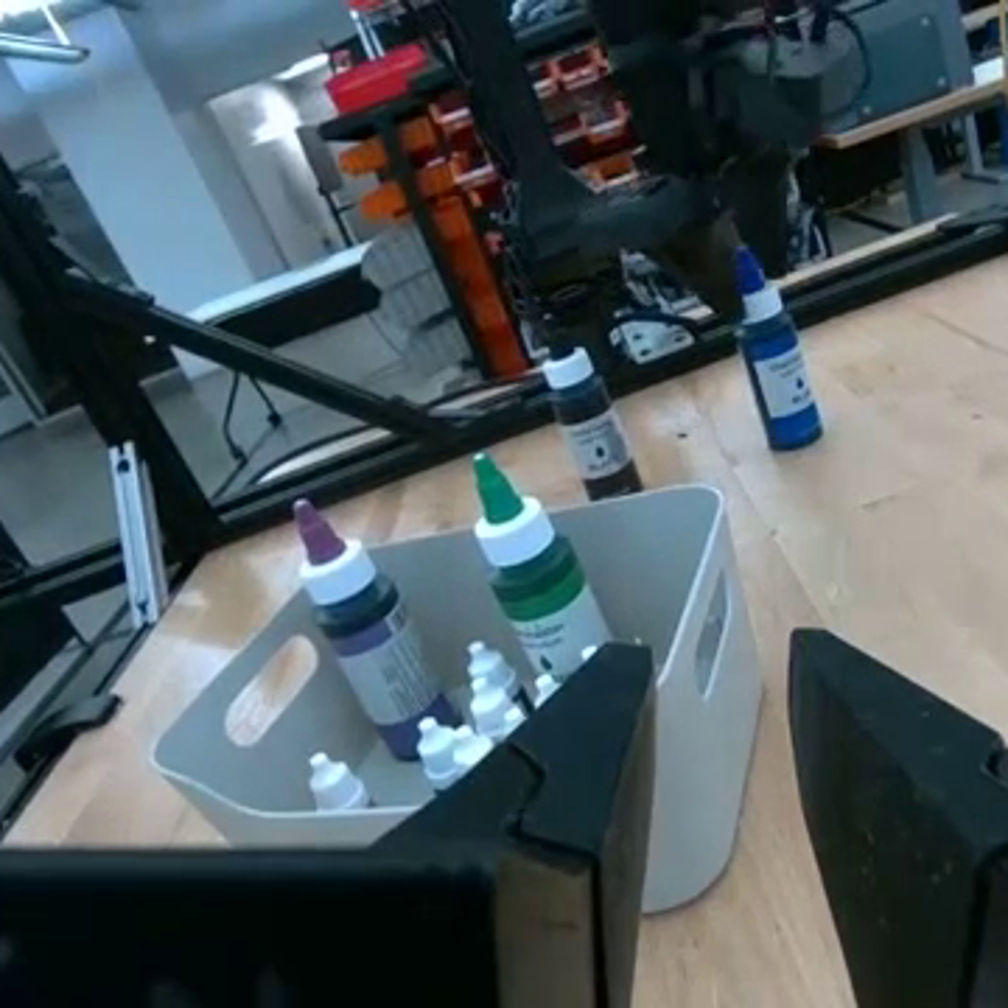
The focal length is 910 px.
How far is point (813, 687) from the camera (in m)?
0.093
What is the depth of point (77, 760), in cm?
51.3
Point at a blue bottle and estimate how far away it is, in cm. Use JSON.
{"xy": [771, 334], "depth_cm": 51.2}
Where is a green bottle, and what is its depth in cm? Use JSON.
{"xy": [539, 589], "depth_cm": 33.3}
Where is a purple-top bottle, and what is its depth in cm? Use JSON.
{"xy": [359, 611], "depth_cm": 35.8}
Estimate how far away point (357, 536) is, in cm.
66.0
